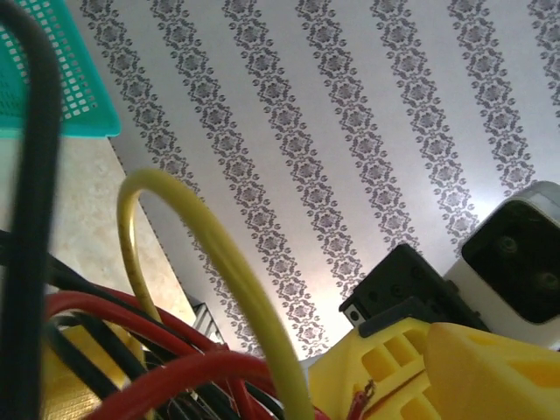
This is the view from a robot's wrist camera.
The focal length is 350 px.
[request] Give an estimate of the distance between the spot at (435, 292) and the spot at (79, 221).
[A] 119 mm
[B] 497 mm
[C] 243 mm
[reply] B
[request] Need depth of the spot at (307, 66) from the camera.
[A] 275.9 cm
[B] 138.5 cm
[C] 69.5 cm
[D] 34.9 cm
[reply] C
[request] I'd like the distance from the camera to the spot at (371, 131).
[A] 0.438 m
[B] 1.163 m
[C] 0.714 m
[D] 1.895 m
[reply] C
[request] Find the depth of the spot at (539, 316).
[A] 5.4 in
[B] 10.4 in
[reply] A
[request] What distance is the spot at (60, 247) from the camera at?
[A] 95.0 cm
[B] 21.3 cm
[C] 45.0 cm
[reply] C
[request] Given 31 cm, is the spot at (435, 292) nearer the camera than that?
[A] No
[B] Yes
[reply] B
